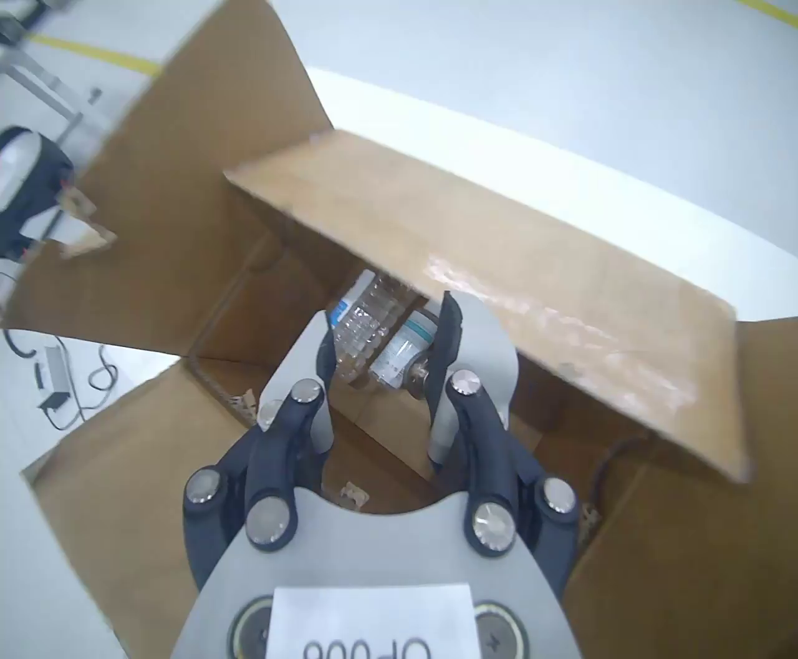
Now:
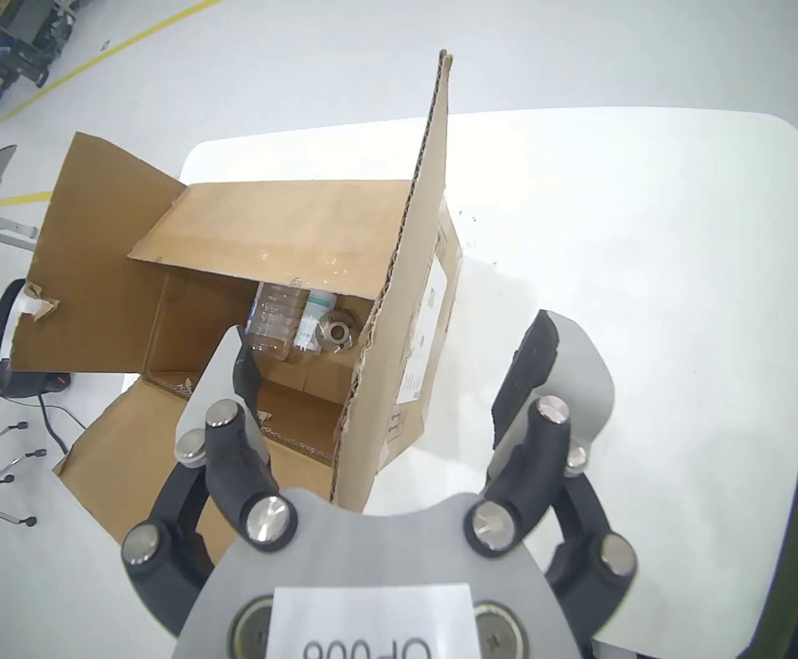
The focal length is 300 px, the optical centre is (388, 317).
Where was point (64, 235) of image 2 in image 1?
[158, 130]
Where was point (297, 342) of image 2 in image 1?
[375, 369]
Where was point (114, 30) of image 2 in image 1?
out of view
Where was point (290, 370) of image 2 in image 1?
[349, 393]
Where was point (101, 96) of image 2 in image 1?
out of view
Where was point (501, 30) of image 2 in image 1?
[628, 86]
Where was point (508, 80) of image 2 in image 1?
[617, 138]
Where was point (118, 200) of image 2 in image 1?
[252, 108]
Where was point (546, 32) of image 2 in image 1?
[670, 109]
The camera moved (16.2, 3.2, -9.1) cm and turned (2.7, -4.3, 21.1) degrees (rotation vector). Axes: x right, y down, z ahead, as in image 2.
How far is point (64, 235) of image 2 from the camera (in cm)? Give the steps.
Same point in image 1: (158, 130)
Lens distortion: too large to triangulate
Depth by eye ≈ 26.0 cm
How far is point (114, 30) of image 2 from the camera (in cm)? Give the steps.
Same point in image 1: out of view, so can't triangulate
Depth by eye ≈ 245.7 cm
